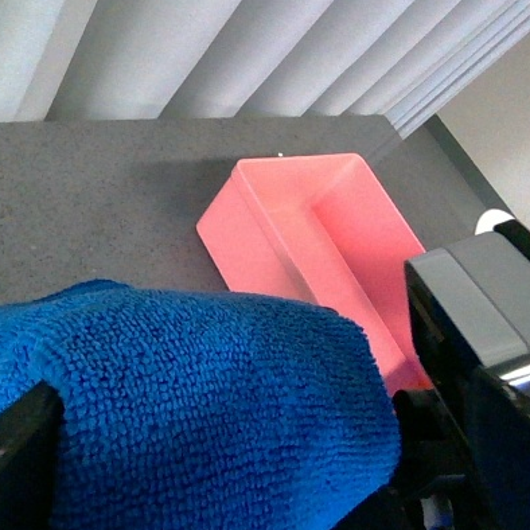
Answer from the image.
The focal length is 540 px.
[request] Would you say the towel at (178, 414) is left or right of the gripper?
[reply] left
